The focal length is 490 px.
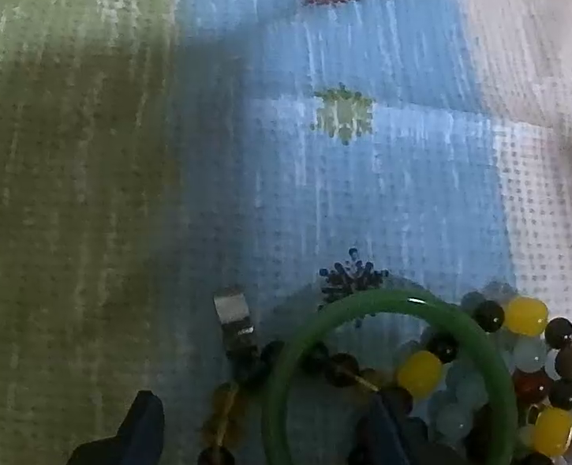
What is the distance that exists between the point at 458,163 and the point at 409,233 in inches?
1.36

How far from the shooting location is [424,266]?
14.7cm

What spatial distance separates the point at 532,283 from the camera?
15.2cm

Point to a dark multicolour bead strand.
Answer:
[224,463]

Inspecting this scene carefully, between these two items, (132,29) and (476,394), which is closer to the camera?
(476,394)

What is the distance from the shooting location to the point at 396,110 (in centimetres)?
16.3

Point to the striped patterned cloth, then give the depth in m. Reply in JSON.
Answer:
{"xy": [98, 80], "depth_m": 0.148}

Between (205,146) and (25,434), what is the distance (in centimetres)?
9.9

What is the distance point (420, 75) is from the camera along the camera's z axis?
0.559 ft

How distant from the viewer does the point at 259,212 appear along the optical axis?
143 millimetres

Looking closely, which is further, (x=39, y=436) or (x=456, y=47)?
(x=456, y=47)

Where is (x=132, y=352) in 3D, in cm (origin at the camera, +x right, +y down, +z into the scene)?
(-4.1, 3.2, 12.3)

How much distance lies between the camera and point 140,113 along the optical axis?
0.147 meters

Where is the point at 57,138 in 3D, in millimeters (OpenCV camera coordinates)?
(-71, -31, 139)

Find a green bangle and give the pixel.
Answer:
(484,364)

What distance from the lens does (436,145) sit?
16.2 centimetres

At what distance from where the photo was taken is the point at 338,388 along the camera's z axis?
13.1 cm

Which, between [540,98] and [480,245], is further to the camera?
[540,98]

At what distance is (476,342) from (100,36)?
0.159 meters

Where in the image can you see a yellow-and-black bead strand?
[528, 316]

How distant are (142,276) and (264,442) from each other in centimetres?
5.6
